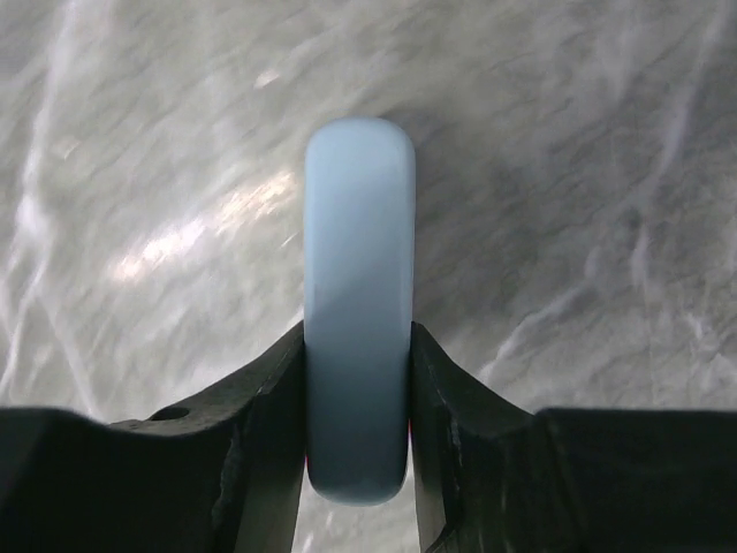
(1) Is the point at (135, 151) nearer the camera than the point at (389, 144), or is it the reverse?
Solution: point at (389, 144)
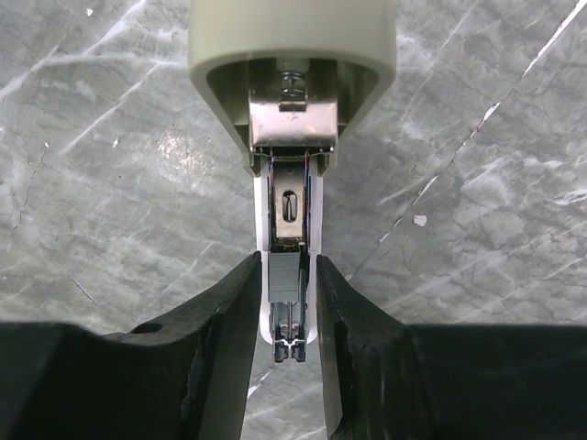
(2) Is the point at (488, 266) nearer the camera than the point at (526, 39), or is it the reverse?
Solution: point at (526, 39)
